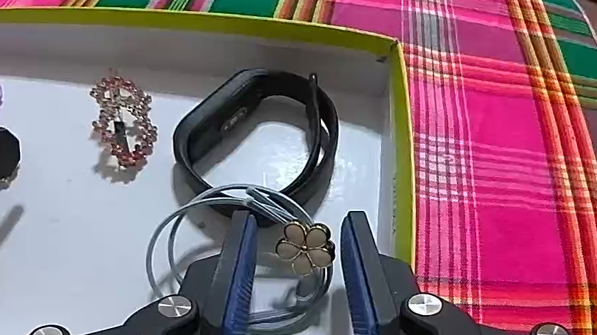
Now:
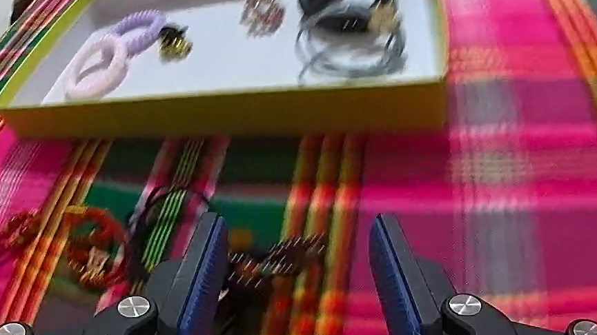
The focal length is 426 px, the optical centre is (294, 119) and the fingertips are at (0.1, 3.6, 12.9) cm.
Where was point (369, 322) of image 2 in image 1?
out of view
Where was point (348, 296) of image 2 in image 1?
out of view
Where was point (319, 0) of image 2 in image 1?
[209, 137]
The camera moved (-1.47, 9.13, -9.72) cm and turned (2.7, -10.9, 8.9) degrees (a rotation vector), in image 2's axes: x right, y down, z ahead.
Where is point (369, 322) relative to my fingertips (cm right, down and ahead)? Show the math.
In image 1: out of view, so can't triangulate
Depth ≈ 13.5 cm
Right of the camera ≈ 2.6 cm
Down from the camera ≈ 7.1 cm
From the fingertips = (right, down, depth) − fingertips = (2.6, 7.1, 13.5) − (0.1, 3.6, 12.9) = (2.5, 3.5, 0.6) cm
Between the fingers? no
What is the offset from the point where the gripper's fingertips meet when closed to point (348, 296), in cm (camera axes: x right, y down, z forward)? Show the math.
In image 1: out of view, so can't triangulate
Depth ≈ 14.4 cm
Right of the camera ≈ 2.0 cm
Down from the camera ≈ 6.4 cm
From the fingertips = (right, down, depth) − fingertips = (2.0, 6.4, 14.4) − (0.1, 3.6, 12.9) = (1.9, 2.8, 1.5) cm
Between the fingers? no
